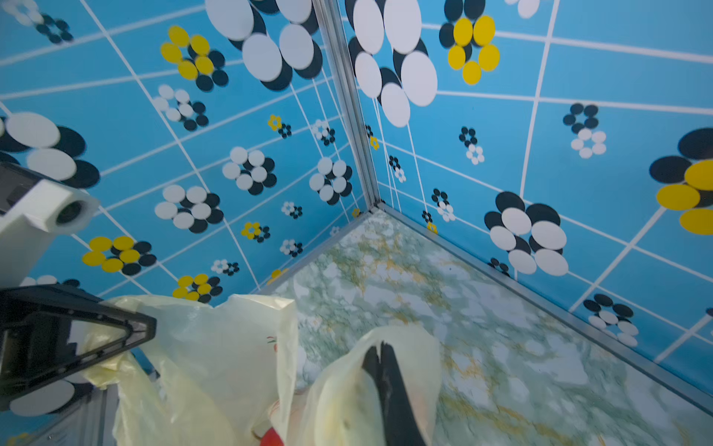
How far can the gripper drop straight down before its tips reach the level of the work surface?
38.9 centimeters
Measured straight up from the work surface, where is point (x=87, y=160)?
38.6 centimeters
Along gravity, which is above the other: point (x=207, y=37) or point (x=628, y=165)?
Point (x=207, y=37)
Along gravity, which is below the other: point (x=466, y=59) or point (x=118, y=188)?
Point (x=118, y=188)
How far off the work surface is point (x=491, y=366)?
0.0 centimeters
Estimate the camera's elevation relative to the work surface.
48.6 centimeters
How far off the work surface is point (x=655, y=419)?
0.0 centimeters
